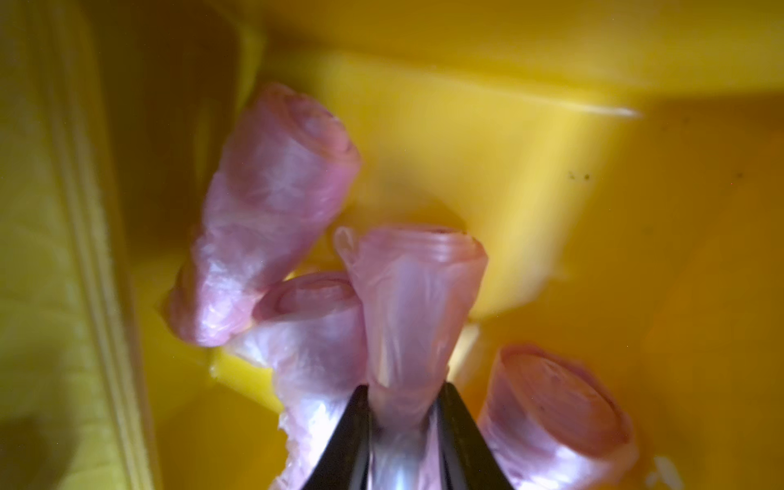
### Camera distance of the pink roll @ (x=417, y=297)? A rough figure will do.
7 centimetres, roughly.

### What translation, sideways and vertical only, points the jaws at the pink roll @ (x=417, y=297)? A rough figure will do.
Adjust 1 centimetre to the right and 4 centimetres up.

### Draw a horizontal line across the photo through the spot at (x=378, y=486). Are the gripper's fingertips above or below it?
In the photo, the gripper's fingertips are above the spot at (x=378, y=486).

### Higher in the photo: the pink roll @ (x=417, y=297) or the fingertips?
The pink roll @ (x=417, y=297) is higher in the photo.

